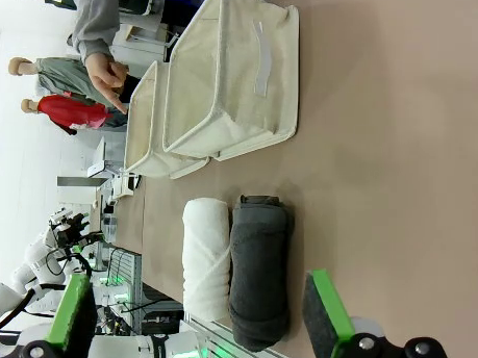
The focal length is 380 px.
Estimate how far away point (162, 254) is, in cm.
107.8
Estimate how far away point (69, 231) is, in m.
1.186
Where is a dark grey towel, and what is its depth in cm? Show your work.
Position in the image: (261, 220)
Opposite edges: (257, 350), (262, 196)
Size in pixels = sqrt((262 - 257)^2 + (350 - 196)^2) = 154 px
True size: about 21.1 cm
Depth = focal length * true size / size in pixels = 380 * 21.1 / 154 = 52.1 cm
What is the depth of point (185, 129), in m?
0.744
